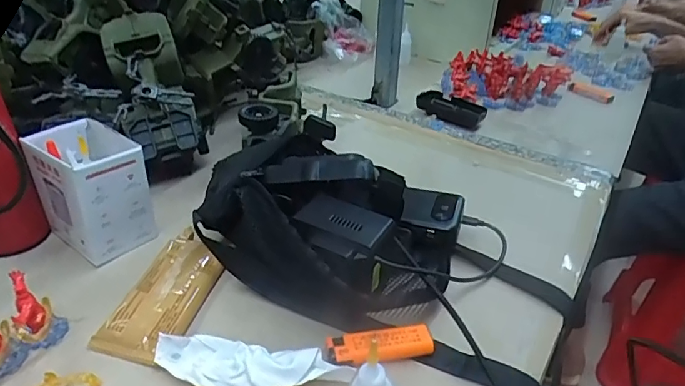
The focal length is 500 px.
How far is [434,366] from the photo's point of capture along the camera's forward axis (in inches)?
14.62

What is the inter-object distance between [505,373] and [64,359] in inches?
12.91

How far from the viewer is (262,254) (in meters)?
0.423

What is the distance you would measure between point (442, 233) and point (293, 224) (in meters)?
0.148

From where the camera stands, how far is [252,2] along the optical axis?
978 mm

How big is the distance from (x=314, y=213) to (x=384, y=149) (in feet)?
1.092

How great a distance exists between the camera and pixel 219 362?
0.354 meters

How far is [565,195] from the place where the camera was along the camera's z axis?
618 mm

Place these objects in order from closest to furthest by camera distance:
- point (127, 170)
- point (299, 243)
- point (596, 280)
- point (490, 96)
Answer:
point (299, 243) → point (127, 170) → point (490, 96) → point (596, 280)

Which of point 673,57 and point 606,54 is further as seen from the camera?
point 606,54

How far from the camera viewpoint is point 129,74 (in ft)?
1.789

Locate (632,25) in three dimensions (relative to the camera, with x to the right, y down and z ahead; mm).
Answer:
(633, -366, 1090)

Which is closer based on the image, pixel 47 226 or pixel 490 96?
pixel 47 226

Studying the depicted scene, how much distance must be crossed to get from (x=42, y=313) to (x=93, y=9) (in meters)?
0.413

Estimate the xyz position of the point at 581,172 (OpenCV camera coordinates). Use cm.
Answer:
(31.1, -2.6, 64.8)

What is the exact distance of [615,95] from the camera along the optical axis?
88.4cm

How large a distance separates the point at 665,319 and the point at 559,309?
3.014ft

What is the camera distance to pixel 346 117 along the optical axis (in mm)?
767

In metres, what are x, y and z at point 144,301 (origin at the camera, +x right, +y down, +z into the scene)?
(-0.159, 0.086, 0.401)

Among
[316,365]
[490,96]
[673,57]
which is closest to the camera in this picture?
[316,365]

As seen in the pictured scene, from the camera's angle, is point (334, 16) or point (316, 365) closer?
point (316, 365)

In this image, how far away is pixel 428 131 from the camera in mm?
743

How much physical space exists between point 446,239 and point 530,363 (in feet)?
0.437
